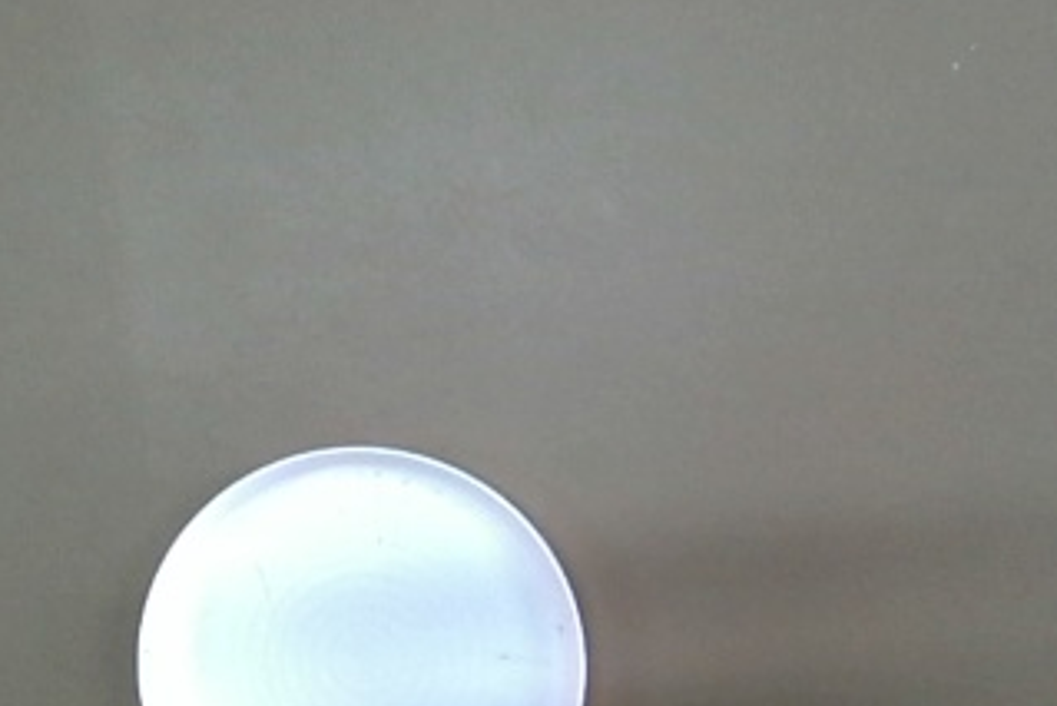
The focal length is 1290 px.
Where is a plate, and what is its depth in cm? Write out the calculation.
Location: (366, 657)
Endpoints: (137, 666), (584, 666)
Size in the image = 584 − 137 = 447 px
Actual size ≈ 18.6 cm
Depth = focal length × actual size / size in the image = 1290 × 18.6 / 447 = 53.7 cm
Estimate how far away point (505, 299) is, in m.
0.53
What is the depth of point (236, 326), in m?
0.53
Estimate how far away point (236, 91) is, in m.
0.52
